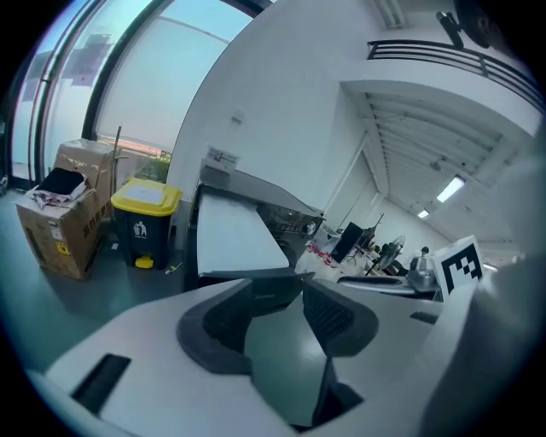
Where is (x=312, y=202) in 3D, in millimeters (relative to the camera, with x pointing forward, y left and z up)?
(1918, -582, 218)

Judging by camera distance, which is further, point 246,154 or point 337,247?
point 337,247

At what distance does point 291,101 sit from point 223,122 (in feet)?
2.185

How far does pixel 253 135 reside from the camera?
0.987 metres

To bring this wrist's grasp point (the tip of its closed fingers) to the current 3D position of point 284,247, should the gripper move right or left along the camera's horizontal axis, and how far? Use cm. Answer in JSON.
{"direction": "right", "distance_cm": 3.4}

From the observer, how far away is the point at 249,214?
0.363 m

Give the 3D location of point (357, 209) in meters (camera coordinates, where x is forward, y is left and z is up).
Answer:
(3.643, -2.621, 0.233)

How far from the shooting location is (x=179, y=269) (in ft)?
2.672

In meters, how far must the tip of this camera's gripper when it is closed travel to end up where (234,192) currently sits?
0.291

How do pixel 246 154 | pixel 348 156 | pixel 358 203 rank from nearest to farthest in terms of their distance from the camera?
pixel 246 154 < pixel 348 156 < pixel 358 203

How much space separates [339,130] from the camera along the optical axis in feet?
4.683

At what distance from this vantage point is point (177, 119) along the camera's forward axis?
77.5 centimetres

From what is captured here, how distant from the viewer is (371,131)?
170.6 cm

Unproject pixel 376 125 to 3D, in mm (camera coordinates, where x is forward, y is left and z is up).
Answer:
(1597, -1768, 1583)

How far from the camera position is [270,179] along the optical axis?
1.312 m

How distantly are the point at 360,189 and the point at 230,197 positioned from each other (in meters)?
3.658

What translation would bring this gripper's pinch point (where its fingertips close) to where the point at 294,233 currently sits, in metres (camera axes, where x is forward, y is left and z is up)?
(0.437, -0.078, -0.018)

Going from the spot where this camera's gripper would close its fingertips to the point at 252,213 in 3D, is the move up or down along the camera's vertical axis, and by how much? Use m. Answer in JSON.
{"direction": "up", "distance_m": 0.063}

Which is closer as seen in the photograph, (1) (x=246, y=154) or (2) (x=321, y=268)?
(1) (x=246, y=154)

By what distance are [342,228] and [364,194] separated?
1.239 meters

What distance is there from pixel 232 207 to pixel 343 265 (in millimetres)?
3320

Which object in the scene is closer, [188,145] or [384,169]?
[188,145]

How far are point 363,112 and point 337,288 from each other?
2440 mm

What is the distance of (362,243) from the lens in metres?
3.374

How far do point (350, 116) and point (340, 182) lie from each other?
1.047 m

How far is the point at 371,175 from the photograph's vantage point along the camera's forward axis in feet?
9.946

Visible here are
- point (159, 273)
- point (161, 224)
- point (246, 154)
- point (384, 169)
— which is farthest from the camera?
point (384, 169)
